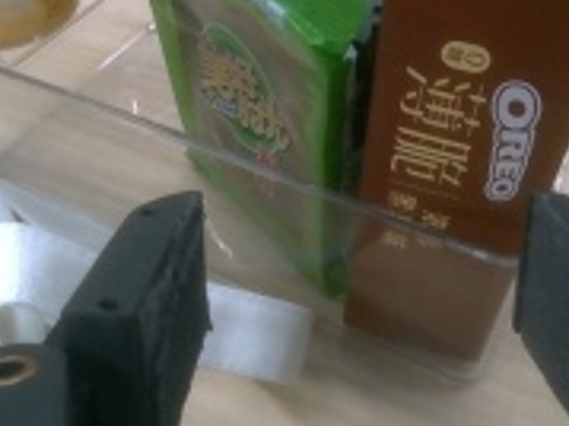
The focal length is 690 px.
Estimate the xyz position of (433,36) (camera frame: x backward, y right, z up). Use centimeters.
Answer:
(-16.5, 3.6, 4.2)

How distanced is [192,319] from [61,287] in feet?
0.27

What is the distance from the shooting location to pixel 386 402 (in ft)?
0.84

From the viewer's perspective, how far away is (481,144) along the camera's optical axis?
0.18 m

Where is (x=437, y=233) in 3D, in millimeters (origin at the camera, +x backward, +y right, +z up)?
(-207, 46, -6)

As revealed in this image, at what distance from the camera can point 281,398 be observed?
0.26m

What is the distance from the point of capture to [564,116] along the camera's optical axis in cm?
16.8

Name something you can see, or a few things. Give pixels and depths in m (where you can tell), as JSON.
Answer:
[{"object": "green packet", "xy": [255, 87], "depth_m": 0.232}, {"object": "brown box", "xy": [500, 55], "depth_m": 0.161}, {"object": "clear tray", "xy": [106, 135]}]

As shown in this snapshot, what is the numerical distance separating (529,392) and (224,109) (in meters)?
0.16

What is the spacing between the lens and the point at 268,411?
255 mm

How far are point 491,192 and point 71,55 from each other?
27.4 cm

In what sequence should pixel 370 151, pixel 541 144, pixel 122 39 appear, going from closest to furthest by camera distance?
pixel 541 144 < pixel 370 151 < pixel 122 39

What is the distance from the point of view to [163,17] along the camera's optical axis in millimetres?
260

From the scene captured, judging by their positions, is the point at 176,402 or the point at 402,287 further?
the point at 402,287

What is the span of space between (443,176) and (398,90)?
0.098ft

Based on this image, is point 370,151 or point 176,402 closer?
point 176,402

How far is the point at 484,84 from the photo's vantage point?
0.17 metres

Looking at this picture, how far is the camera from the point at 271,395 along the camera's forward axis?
25.9 cm
